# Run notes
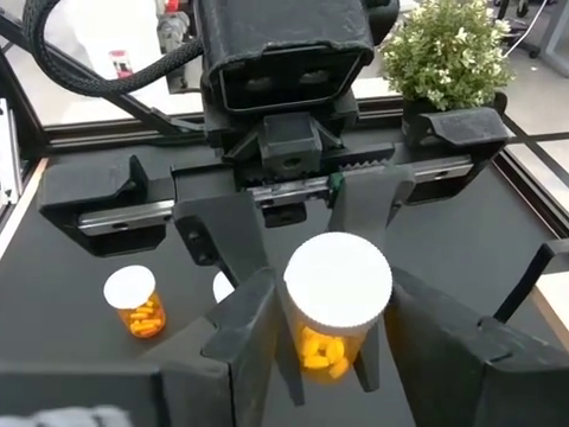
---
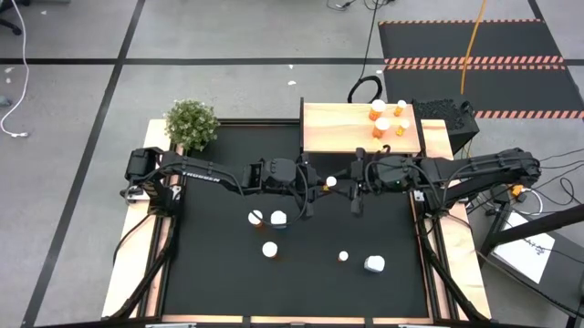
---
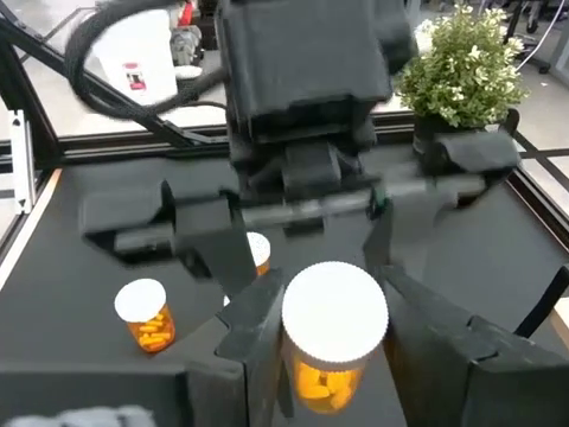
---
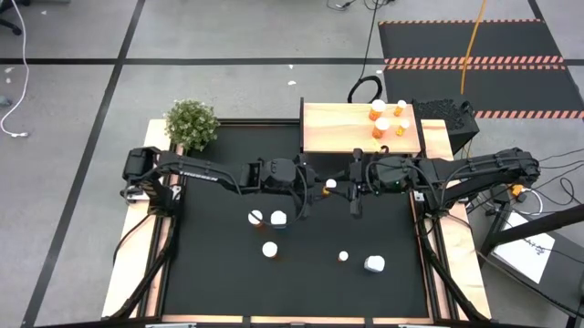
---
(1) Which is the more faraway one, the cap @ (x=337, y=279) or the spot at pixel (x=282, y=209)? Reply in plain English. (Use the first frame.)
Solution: It would be the spot at pixel (x=282, y=209).
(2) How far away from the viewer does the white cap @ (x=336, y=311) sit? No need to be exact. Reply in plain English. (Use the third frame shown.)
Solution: 9 cm, roughly.
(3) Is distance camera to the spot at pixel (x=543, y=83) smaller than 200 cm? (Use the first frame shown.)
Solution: no
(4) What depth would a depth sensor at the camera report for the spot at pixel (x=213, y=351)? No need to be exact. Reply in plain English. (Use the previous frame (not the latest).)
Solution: It's 6 cm away.
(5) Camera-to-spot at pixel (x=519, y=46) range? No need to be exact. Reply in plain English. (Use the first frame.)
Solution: It's roughly 302 cm from the lens.
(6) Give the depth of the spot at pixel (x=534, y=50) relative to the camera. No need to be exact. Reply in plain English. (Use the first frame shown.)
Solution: That's 291 cm.
